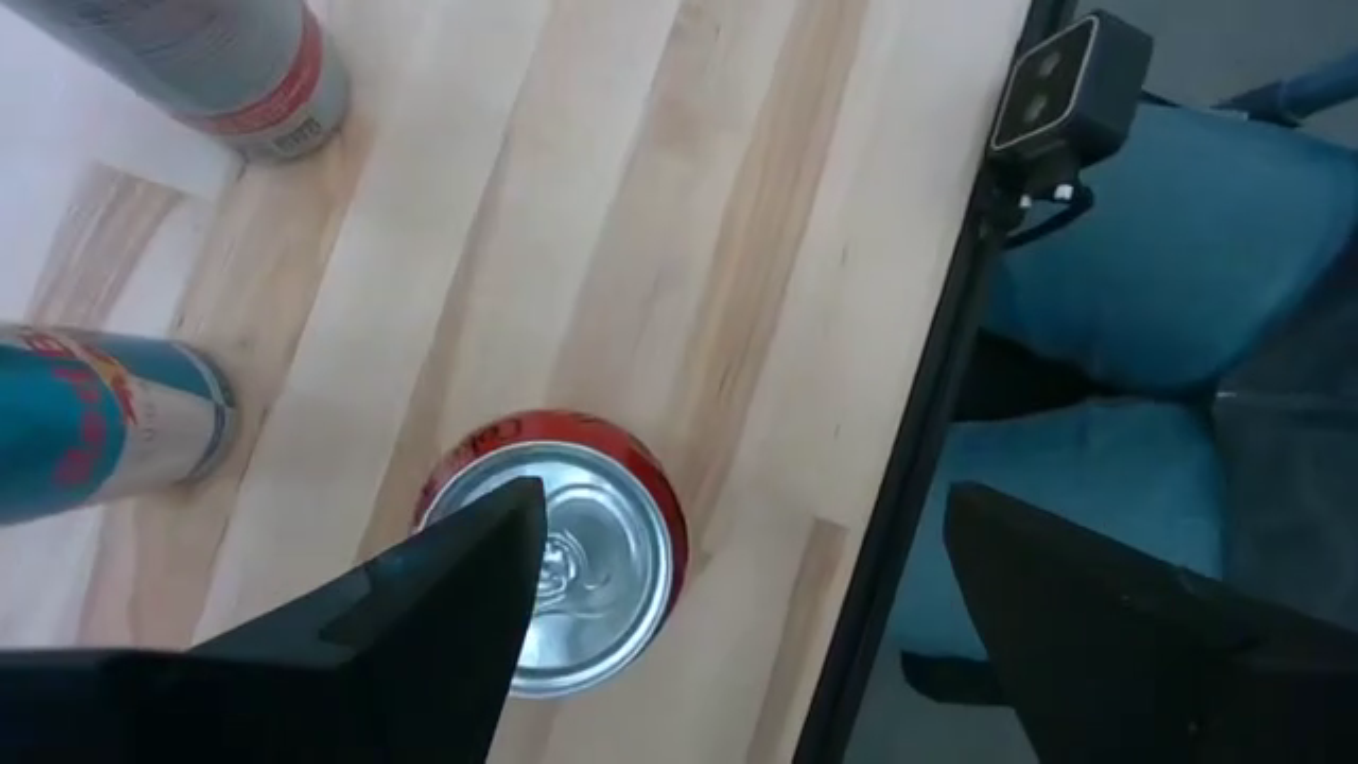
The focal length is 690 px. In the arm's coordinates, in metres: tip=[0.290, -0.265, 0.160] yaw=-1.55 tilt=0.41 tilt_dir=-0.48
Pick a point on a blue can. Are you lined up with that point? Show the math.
Blue can: pixel (115, 402)
Where the gripper would land: (626, 442)
Gap right in the picture: about -0.142 m
Gap up in the picture: about 0.017 m
Picture right, in the arm's axes = (cos(yaw), sin(yaw)) = (cos(-1.55), sin(-1.55)) = (0.021, -1.000)
Picture up, in the arm's axes = (-sin(yaw), cos(yaw)) = (1.000, 0.021)
Move = gap right * picture right + gap up * picture up = -0.142 * (0.021, -1.000) + 0.017 * (1.000, 0.021) = (0.014, 0.142) m
New position = tip + move = (0.290, -0.265) + (0.014, 0.142) = (0.304, -0.123) m
Length of the move = sqrt(0.014^2 + 0.142^2) = 0.143 m
Lined up (within 0.02 m)? 0.143 >= 0.02, so no
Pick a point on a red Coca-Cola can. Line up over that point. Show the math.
Red Coca-Cola can: pixel (616, 559)
Where the gripper would land: (626, 442)
Gap right in the picture: about -0.016 m
Gap up in the picture: about -0.018 m
Picture right, in the arm's axes = (cos(yaw), sin(yaw)) = (cos(-1.55), sin(-1.55)) = (0.021, -1.000)
Picture up, in the arm's axes = (-sin(yaw), cos(yaw)) = (1.000, 0.021)
Move = gap right * picture right + gap up * picture up = -0.016 * (0.021, -1.000) + (-0.018) * (1.000, 0.021) = (-0.018, 0.016) m
New position = tip + move = (0.290, -0.265) + (-0.018, 0.016) = (0.272, -0.249) m
Length of the move = sqrt((-0.018)^2 + 0.016^2) = 0.024 m
Lined up before the move (within 0.02 m)? 0.024 >= 0.02, so no
